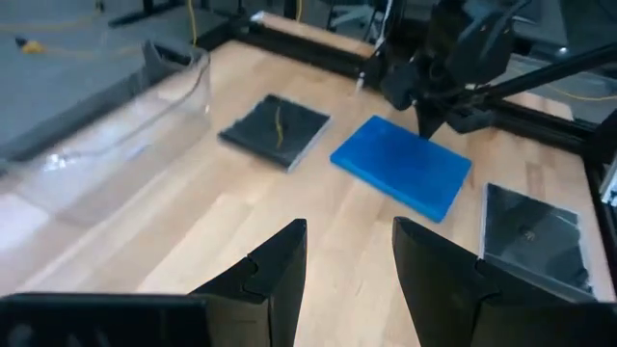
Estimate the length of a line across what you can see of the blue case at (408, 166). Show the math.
Real span ≈ 18.0 cm
Endpoints: (352, 134), (457, 194)
Span in the image = √((457 − 352)² + (194 − 134)²) = 121 px
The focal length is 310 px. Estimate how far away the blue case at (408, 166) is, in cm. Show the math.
Depth = focal length × real span ÷ span in the image = 310 × 18.0 ÷ 121 = 46.1 cm
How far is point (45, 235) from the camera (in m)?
0.333
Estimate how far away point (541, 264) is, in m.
0.373
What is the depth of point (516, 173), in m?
0.495
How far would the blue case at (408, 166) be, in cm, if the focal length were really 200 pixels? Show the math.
Depth = focal length × real span ÷ span in the image = 200 × 18.0 ÷ 121 = 29.8 cm
